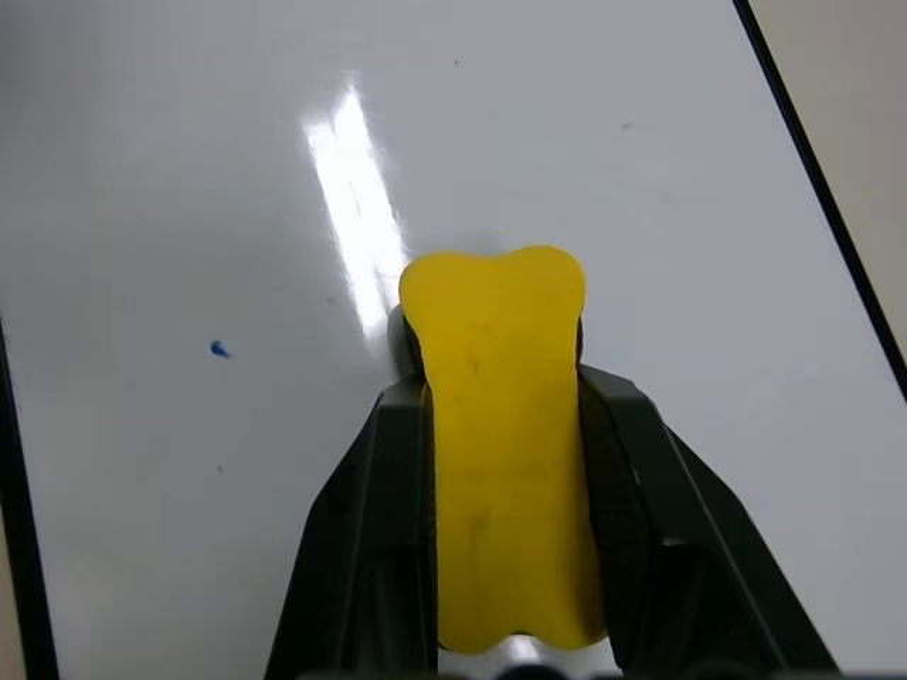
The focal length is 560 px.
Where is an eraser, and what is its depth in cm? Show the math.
Position in the image: (498, 427)
Opposite edges: (491, 256), (512, 634)
Span in pixels = √((512 − 491)² + (634 − 256)²) = 379 px
Real span ≈ 6.1 cm
Distance from the camera = focal length × real span ÷ span in pixels = 560 × 6.1 ÷ 379 = 9.0 cm
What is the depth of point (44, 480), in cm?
9.7
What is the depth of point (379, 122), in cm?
12.7
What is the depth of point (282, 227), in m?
0.12
